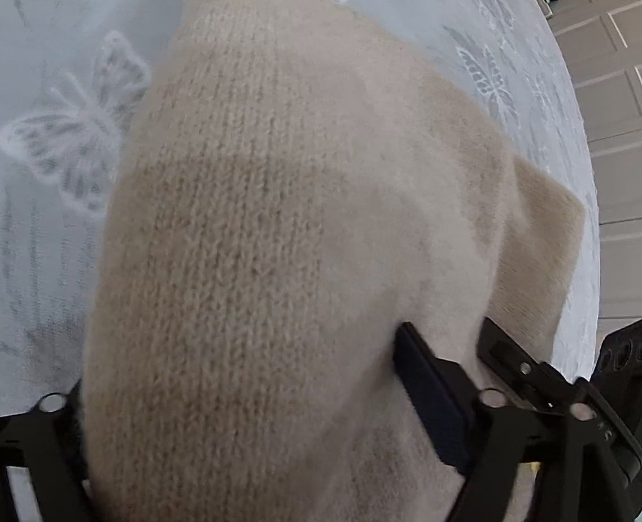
the spot at pixel 108,288 z distance from camera = 0.07 m.
camera depth of the spot at pixel 55,428 = 0.06 m.
estimated depth of the spot at pixel 496,76 = 0.33 m.
estimated 3D distance, the spot at pixel 274,501 to the spot at pixel 284,340 = 0.04 m.
